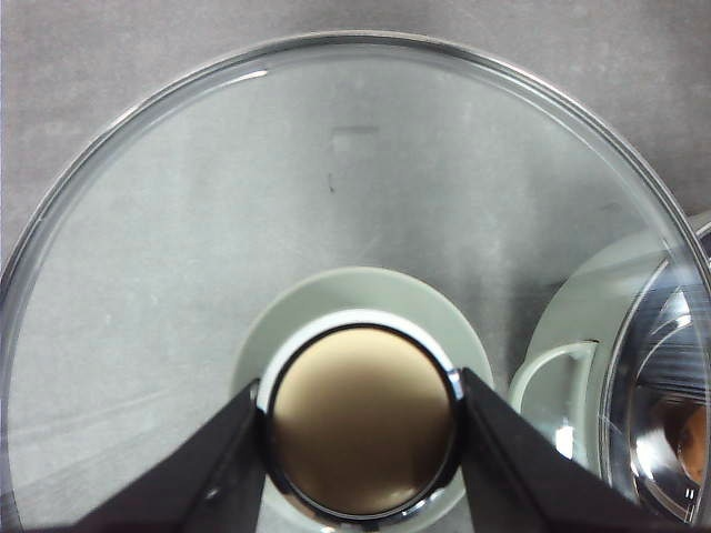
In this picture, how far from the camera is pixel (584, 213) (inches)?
14.9 inches
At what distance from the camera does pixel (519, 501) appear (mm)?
75 millimeters
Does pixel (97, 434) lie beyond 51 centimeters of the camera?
No
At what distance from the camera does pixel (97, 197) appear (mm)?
390 millimeters
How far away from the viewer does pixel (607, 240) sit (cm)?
37.7 centimeters
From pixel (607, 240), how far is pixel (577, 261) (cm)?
2.8 centimeters
